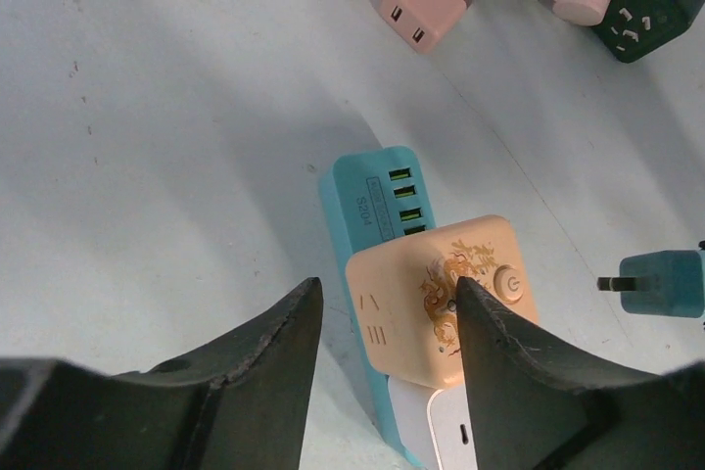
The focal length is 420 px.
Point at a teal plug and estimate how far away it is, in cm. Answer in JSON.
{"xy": [687, 284], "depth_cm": 16.0}
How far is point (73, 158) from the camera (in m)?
0.191
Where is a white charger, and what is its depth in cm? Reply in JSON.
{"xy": [431, 411], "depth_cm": 16.0}
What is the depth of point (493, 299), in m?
0.118
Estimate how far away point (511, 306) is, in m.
0.161
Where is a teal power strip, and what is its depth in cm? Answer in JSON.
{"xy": [373, 190], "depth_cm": 21.1}
